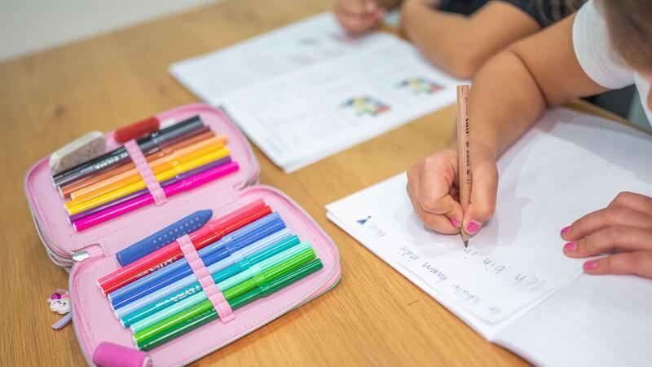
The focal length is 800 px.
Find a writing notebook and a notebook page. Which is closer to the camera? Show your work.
Writing notebook: pixel (316, 86), depth ≈ 85.4 cm
Notebook page: pixel (429, 289), depth ≈ 57.3 cm
Comparison: 57.3 < 85.4
Closer to the camera: notebook page
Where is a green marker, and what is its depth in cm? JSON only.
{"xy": [233, 302], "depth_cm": 56.4}
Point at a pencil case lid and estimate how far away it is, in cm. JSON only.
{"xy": [139, 218], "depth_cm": 64.9}
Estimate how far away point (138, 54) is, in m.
1.015
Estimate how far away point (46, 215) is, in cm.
64.5
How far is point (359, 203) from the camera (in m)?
0.663
